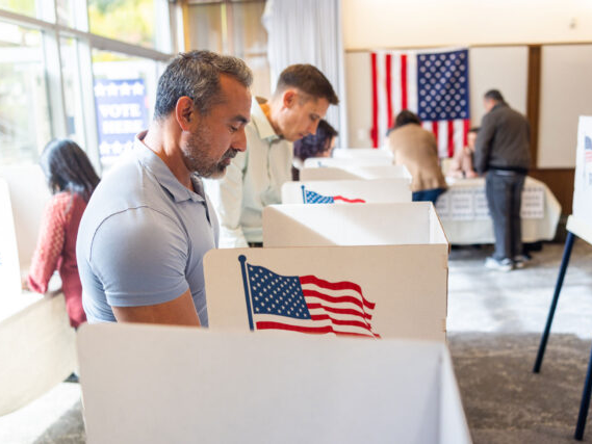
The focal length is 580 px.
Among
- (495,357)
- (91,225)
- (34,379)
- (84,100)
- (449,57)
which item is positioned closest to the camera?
(91,225)

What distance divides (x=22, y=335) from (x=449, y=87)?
4.94 meters

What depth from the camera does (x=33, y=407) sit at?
2.50 meters

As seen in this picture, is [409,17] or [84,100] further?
[409,17]

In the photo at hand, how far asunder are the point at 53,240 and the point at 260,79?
13.8ft

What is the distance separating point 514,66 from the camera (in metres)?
5.85

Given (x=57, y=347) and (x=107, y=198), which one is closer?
(x=107, y=198)

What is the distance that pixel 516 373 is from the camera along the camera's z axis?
8.86ft

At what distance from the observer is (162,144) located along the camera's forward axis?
3.71 feet

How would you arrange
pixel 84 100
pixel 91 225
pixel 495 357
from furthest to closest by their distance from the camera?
pixel 84 100 → pixel 495 357 → pixel 91 225

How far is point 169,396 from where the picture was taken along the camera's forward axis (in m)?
0.58

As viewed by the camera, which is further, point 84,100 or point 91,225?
point 84,100

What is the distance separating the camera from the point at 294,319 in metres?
1.13

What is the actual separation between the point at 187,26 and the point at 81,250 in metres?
5.54

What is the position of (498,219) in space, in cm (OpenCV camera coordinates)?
(157, -2, 451)

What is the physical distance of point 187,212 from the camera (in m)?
1.13

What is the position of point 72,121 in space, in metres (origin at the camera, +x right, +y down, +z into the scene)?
(-1.42, -0.64, 3.69)

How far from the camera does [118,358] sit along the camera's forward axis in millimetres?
578

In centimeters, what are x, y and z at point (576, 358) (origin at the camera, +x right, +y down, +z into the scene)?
(136, 66, 283)

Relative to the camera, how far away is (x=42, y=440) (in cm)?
223

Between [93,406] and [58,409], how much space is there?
2.12m

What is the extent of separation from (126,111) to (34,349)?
271cm

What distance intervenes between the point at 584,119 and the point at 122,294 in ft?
6.55
